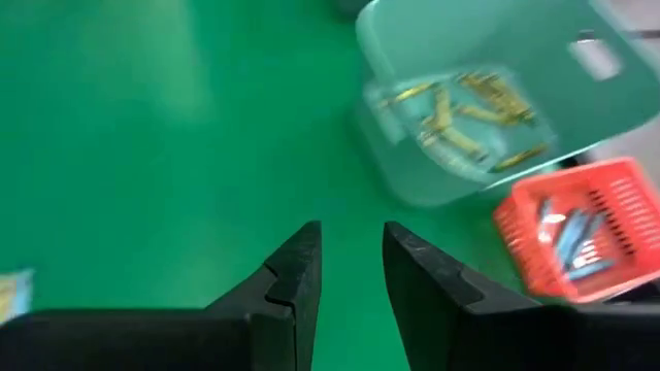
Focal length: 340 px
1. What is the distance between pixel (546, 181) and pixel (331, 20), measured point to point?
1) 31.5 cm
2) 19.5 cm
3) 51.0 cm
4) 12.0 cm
1) 31.5 cm
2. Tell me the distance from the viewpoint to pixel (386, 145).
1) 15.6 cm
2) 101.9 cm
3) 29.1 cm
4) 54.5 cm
3) 29.1 cm
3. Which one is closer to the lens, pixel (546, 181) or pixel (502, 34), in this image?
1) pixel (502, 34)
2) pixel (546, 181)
2) pixel (546, 181)
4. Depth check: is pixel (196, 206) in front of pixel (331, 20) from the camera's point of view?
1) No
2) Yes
2) Yes
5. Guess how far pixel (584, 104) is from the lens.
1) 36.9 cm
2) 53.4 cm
1) 36.9 cm
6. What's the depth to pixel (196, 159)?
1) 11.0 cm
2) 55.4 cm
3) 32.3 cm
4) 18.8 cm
3) 32.3 cm
